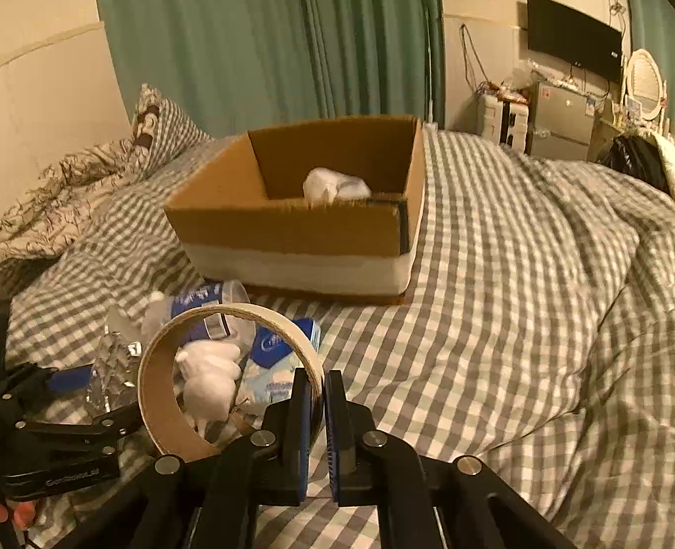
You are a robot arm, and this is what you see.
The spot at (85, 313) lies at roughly 24.2 centimeters from the camera.
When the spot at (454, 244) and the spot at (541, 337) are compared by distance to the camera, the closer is the spot at (541, 337).
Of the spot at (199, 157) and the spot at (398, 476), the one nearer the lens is the spot at (398, 476).
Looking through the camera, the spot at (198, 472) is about 6.3 centimeters away.
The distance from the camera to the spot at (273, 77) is 144.1 centimeters.
